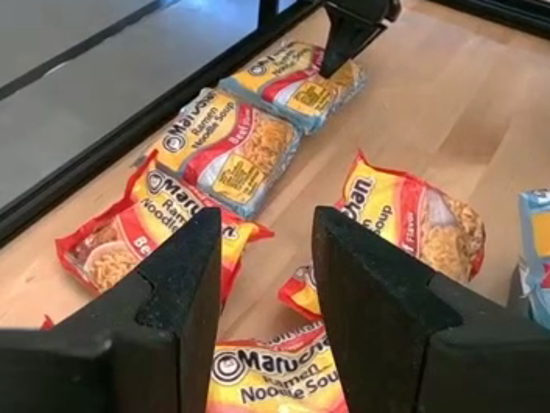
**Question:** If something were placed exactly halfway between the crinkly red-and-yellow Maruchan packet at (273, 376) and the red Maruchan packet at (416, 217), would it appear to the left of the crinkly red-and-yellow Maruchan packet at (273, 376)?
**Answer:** No.

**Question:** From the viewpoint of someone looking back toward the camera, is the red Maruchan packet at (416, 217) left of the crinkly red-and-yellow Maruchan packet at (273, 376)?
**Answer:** Yes.

